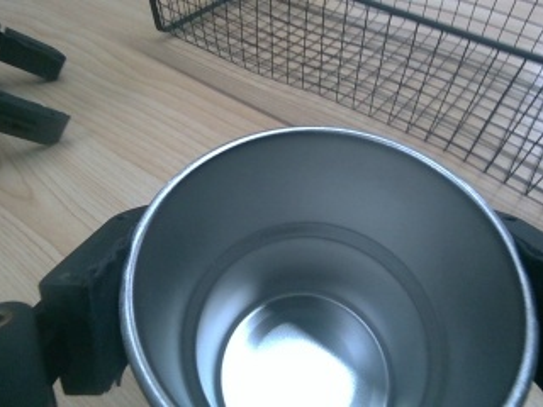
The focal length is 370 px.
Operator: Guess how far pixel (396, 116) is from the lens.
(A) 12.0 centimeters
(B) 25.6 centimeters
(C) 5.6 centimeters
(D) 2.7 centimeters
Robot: (B) 25.6 centimeters
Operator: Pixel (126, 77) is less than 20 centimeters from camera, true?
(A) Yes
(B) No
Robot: (B) No
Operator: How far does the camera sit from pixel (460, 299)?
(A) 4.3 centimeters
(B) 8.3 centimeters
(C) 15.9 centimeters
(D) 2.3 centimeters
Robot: (B) 8.3 centimeters
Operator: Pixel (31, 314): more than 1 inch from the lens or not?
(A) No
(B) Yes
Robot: (B) Yes
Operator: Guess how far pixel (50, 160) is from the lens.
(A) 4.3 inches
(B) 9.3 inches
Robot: (B) 9.3 inches
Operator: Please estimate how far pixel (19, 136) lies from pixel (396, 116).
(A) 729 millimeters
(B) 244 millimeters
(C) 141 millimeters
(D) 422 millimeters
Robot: (B) 244 millimeters
